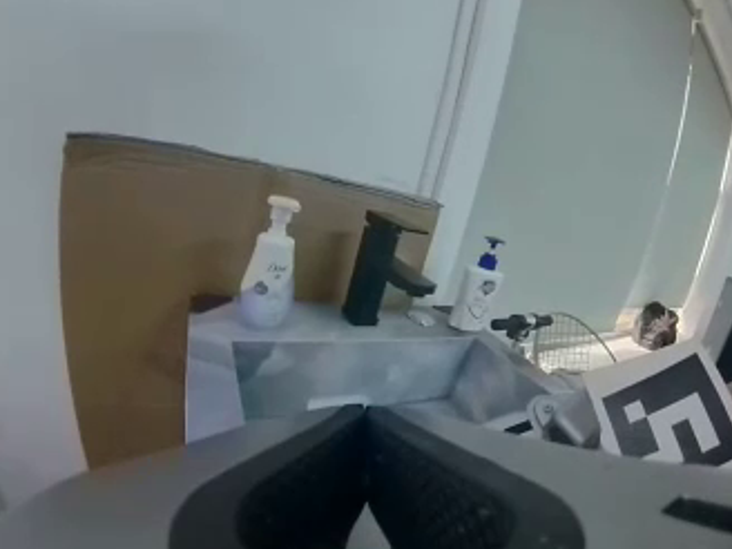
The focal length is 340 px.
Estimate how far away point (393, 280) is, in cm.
43.6
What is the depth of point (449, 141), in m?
0.617
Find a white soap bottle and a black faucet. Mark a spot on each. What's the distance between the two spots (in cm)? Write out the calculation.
White soap bottle: at (268, 284), depth ≈ 39.4 cm
Black faucet: at (378, 264), depth ≈ 48.5 cm
Offset in the image plane ≈ 13.6 cm
Depth offset = 48.5 - 39.4 = 9.1 cm
Straight-line distance = √(offset in the image plane² + depth offset²) = √(13.6² + 9.1²) = 16.4 cm
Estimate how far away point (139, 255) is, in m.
0.433
